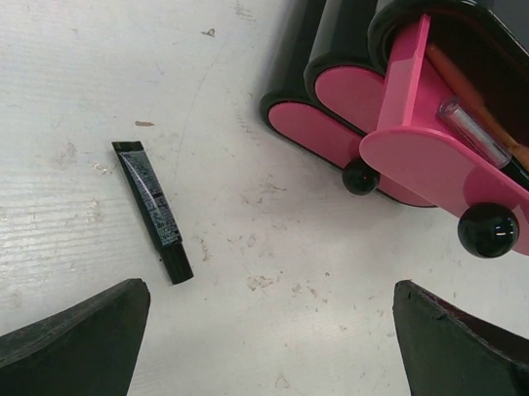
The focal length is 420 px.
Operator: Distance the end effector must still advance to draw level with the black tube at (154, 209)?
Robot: 10.2 centimeters
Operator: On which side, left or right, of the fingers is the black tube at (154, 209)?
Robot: left
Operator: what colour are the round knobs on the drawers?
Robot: the knobs are black.
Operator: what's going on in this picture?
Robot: a small dark tube lies on a worn, pale surface next to a black and pink drawer unit with one drawer open, and gripper fingers show at the bottom corners.
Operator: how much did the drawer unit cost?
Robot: can't tell that from the photo
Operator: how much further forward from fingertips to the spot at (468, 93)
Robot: 14.2 centimeters
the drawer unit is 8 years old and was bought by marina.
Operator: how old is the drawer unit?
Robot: 8 years old
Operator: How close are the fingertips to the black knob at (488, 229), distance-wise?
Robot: 13.3 centimeters
